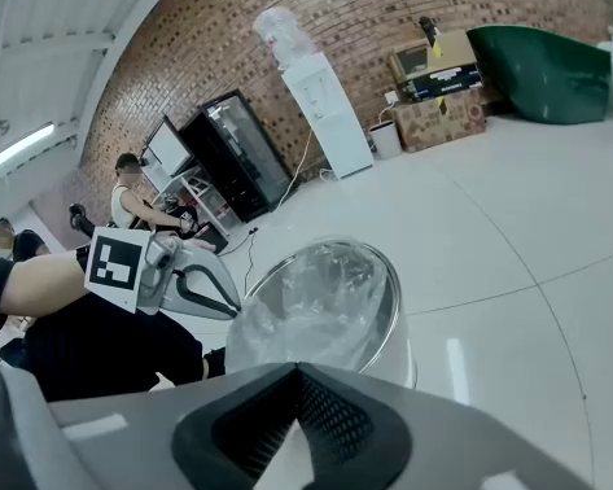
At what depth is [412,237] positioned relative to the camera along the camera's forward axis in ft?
2.141

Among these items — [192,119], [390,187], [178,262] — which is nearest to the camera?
[178,262]

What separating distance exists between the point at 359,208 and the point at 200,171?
182.1 centimetres

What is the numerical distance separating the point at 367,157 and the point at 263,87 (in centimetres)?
112.3

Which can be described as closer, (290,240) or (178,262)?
(178,262)

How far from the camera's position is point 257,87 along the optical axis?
58.96 inches

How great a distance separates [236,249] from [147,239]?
1358 millimetres

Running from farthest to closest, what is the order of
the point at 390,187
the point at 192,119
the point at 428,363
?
the point at 192,119 → the point at 390,187 → the point at 428,363

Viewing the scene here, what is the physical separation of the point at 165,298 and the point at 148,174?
2.409m

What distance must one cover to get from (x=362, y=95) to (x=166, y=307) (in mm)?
1919

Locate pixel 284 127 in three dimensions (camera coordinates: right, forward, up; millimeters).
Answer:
(-197, 1709, 1104)

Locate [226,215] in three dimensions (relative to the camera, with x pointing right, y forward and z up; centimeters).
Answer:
(-91.4, 213.7, 34.6)

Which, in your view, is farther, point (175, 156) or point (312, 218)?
point (175, 156)

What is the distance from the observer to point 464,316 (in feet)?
1.212

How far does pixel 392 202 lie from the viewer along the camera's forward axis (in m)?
0.890

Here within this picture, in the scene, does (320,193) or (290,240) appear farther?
(320,193)

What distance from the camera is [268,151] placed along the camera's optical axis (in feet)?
5.685

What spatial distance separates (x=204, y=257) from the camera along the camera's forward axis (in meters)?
0.235

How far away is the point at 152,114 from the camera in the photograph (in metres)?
1.673

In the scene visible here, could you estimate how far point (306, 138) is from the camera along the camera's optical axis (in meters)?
1.740

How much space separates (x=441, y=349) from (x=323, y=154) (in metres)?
1.815

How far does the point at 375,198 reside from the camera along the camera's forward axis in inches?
39.20

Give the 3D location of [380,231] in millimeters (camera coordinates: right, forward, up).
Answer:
(300, 772, 59)
